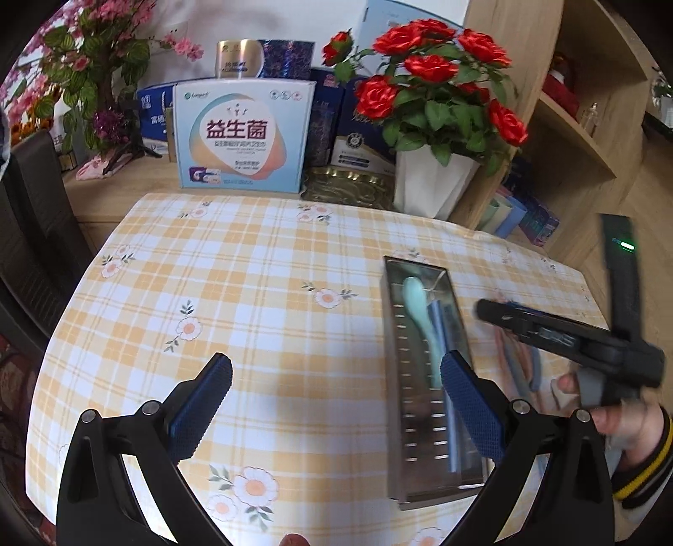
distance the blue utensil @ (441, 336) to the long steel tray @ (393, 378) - 90 mm
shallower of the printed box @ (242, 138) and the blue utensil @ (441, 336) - The blue utensil
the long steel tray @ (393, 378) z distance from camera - 230 mm
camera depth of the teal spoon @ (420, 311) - 310 mm
